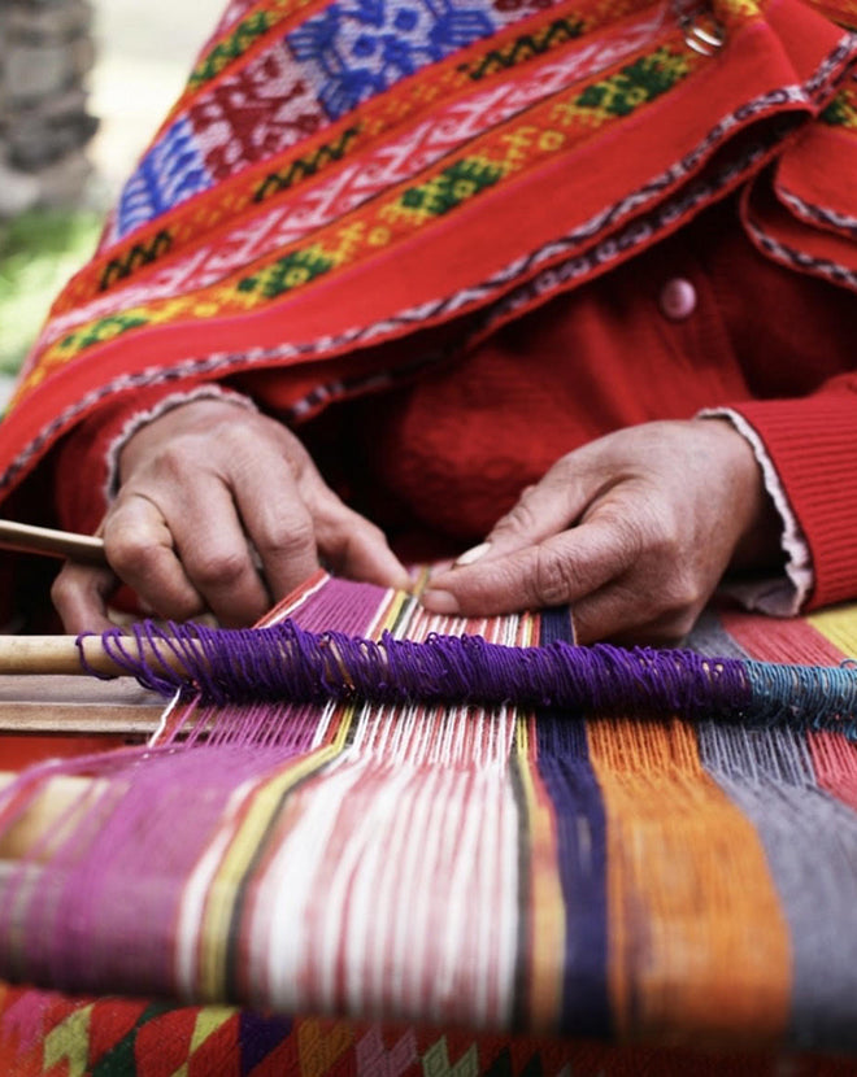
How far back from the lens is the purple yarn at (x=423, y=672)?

24.8 inches

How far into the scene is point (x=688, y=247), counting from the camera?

36.6 inches

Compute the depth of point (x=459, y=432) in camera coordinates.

36.3 inches

